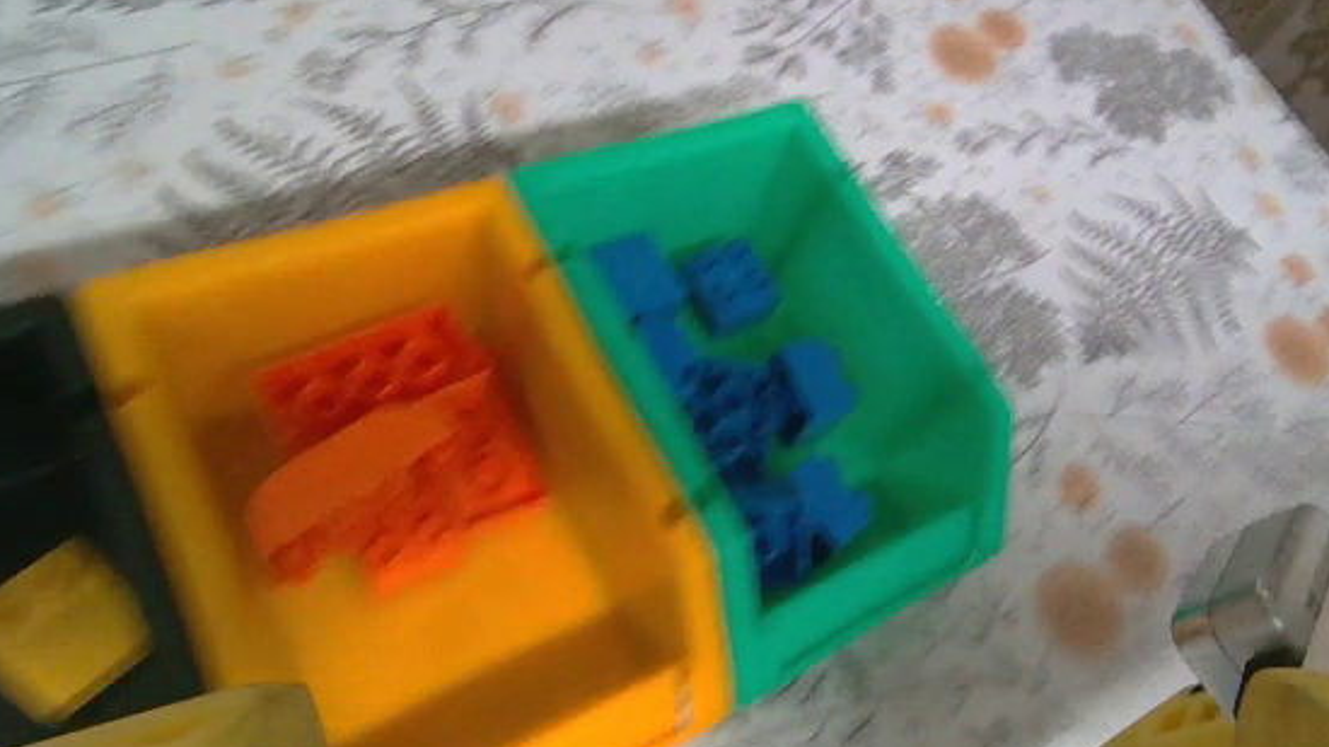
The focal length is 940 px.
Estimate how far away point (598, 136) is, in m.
0.418
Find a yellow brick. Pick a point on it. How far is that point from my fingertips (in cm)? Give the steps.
Where the fingertips would meet: at (777, 720), depth ≈ 9.4 cm
Yellow brick: at (51, 624), depth ≈ 25.1 cm
Forward = object depth - fingertip depth = 25.1 - 9.4 = 15.7 cm
Right of the fingertips ≈ -19.2 cm
Down from the fingertips ≈ 3.3 cm
Straight-line distance = sqrt(forward^2 + right^2 + down^2) = sqrt(15.7^2 + (-19.2)^2 + 3.3^2) = 25.0 cm
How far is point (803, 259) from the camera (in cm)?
37.6
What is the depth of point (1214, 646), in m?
0.175
